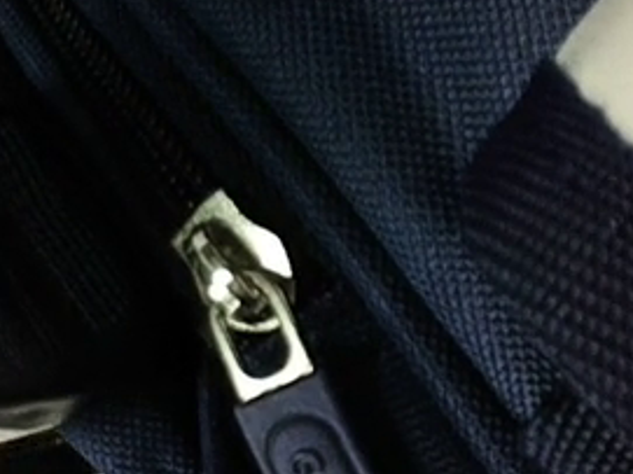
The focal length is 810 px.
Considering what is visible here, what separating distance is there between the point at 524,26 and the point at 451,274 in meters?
0.038

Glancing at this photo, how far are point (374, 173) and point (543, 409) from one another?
0.039 m

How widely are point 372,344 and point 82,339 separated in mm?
39

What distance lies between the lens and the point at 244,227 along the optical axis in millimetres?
110

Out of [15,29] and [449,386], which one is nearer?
[449,386]

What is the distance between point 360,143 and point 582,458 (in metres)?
0.052

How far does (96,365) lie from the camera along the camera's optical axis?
10.3cm

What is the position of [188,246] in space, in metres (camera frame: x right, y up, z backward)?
(-0.018, -0.001, -0.111)

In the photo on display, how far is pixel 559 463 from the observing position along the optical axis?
98 mm

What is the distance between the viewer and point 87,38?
12.0 centimetres

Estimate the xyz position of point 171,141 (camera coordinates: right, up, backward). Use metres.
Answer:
(-0.021, 0.014, -0.114)

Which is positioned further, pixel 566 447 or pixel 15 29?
pixel 15 29

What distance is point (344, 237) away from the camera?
0.109 meters

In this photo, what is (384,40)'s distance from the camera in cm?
11.1

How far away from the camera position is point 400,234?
10.8cm

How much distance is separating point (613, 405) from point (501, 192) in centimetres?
3.3

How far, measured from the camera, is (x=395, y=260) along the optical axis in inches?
4.28

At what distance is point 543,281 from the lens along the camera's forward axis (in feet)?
0.341

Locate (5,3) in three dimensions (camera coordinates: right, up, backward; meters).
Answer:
(-0.052, 0.039, -0.123)

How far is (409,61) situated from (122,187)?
4.5 centimetres
